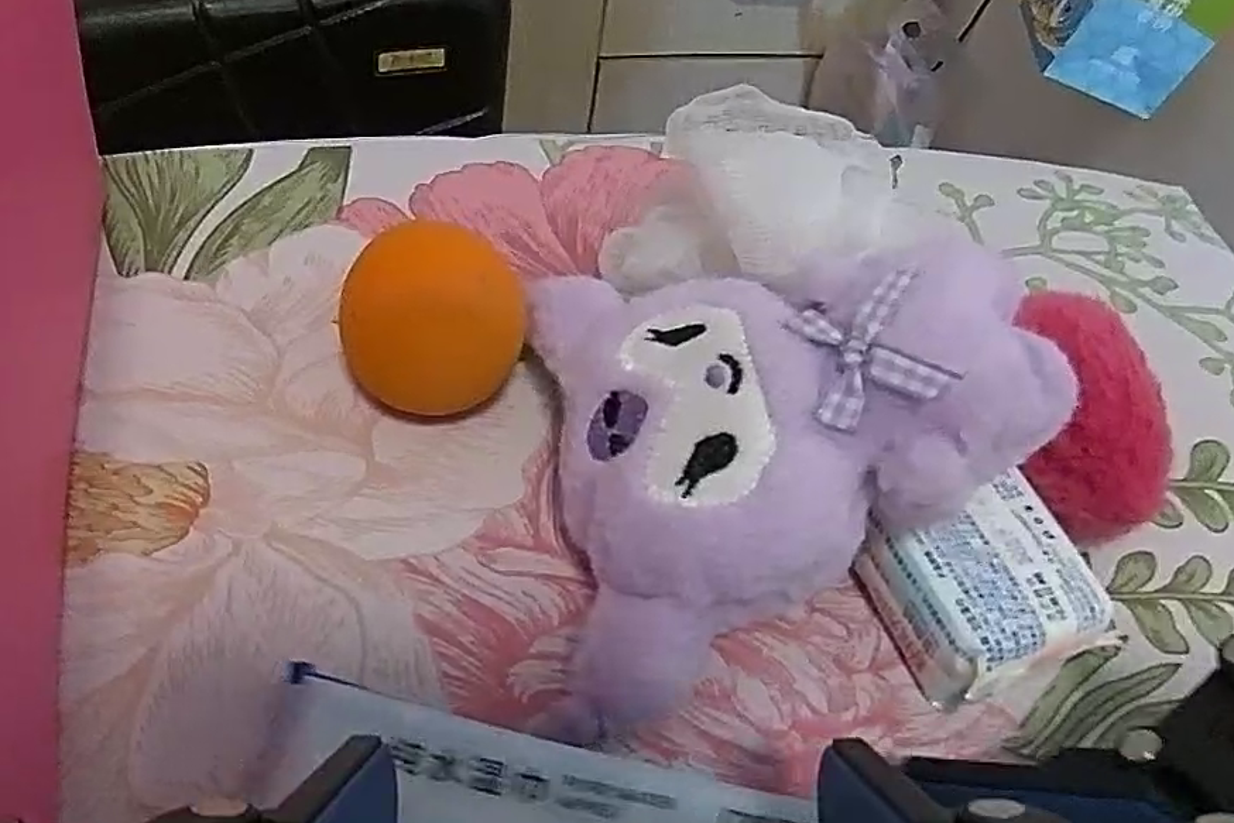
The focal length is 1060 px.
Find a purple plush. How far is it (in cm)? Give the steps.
Location: (737, 428)
Edges: (561, 511), (1013, 464)
Apparent span = √((1013 - 561)² + (511 - 464)²) = 454 px
Physical span ≈ 8.7 cm
Depth = focal length · physical span / apparent span = 1060 · 8.7 / 454 = 20.3 cm
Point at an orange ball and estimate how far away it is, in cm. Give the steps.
Location: (431, 301)
Edges: (413, 414), (450, 225)
Apparent span = √((450 - 413)² + (414 - 225)²) = 193 px
Physical span ≈ 4.1 cm
Depth = focal length · physical span / apparent span = 1060 · 4.1 / 193 = 22.5 cm
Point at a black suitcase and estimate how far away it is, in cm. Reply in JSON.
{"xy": [353, 20], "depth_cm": 64.7}
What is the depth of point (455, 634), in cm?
20.2
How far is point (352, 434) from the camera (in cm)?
22.8
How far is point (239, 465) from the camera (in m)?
0.218
